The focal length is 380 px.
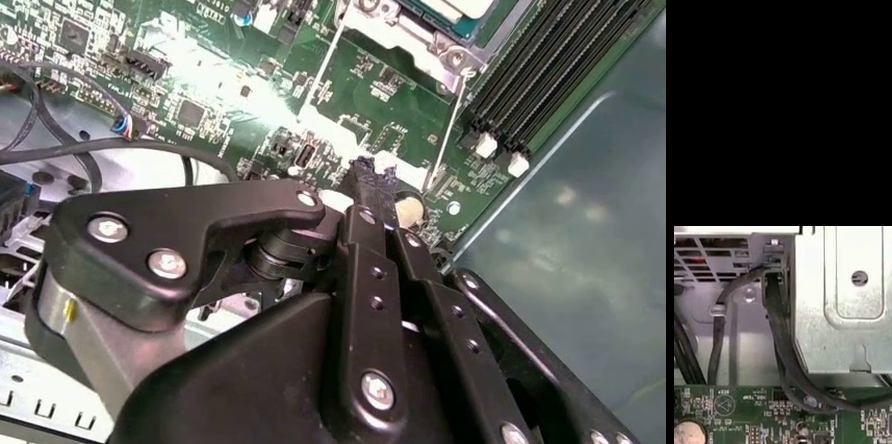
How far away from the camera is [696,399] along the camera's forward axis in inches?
8.53

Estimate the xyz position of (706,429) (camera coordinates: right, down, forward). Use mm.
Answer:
(-45, 55, 215)

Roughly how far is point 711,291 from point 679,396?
6.9 cm

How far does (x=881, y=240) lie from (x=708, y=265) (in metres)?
0.087

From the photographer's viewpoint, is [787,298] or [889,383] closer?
[787,298]

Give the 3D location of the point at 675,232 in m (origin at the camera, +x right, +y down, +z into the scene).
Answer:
(-0.041, -0.039, 0.144)

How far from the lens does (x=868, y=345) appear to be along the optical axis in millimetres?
142

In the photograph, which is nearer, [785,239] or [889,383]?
[785,239]

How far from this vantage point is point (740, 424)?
8.54 inches

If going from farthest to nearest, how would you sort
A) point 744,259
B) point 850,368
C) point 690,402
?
point 690,402
point 744,259
point 850,368

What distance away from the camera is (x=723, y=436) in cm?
21.6

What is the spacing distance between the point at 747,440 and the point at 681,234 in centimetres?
12.4

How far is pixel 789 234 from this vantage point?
0.483ft

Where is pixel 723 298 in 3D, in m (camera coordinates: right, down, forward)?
(-0.037, -0.022, 0.232)

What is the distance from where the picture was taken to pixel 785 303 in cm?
16.1

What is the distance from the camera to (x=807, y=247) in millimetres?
144

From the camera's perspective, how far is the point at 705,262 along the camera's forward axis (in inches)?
7.34

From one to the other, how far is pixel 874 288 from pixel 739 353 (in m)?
0.113

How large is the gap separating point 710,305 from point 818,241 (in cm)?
11.0

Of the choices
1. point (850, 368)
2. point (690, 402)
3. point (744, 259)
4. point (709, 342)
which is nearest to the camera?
point (850, 368)

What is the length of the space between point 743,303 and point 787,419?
0.077m

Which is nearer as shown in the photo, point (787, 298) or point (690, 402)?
point (787, 298)

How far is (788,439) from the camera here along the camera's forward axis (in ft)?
0.714
